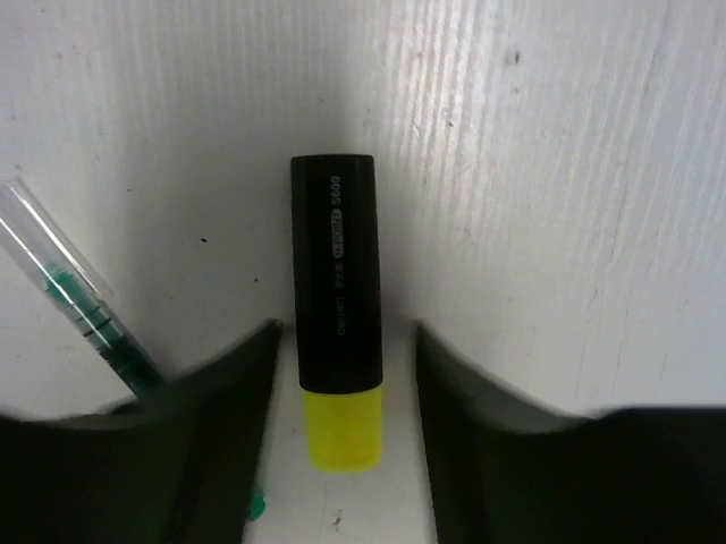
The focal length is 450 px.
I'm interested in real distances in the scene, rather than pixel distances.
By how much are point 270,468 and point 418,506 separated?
0.06 metres

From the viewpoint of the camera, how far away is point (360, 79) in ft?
0.41

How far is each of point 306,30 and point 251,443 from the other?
0.11 meters

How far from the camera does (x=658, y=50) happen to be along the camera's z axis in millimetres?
126

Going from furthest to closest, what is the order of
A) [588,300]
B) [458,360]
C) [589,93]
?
1. [588,300]
2. [589,93]
3. [458,360]

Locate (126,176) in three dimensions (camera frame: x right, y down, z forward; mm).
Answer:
(-71, -31, 132)

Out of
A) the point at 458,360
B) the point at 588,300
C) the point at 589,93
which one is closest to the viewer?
the point at 458,360

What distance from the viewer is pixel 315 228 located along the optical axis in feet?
0.42

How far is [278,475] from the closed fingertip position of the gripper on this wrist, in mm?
69

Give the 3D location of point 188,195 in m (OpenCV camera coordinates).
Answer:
(-0.053, -0.025, 0.135)

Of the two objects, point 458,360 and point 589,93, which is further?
point 589,93

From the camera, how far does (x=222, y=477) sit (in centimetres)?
8.7

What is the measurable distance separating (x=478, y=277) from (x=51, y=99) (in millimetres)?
138

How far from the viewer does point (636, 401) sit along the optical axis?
0.546 ft

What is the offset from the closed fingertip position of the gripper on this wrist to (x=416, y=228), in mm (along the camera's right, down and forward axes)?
(23, -33, -8)

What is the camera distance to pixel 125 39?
120 mm

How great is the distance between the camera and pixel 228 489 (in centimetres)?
9.1

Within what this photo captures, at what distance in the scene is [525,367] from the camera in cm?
16.0

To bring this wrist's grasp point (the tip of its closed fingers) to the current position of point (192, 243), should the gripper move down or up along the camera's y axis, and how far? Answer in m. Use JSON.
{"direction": "up", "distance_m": 0.028}

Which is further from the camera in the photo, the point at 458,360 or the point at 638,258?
the point at 638,258

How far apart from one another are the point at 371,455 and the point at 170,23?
0.478ft

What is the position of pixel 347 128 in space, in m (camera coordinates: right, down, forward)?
(-0.005, -0.044, 0.130)

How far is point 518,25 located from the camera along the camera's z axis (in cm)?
12.3

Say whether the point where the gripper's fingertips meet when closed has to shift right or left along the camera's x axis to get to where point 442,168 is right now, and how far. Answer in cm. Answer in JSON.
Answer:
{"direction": "right", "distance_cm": 3.1}

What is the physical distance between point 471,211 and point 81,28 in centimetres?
12.2

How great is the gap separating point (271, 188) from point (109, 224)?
0.171 feet
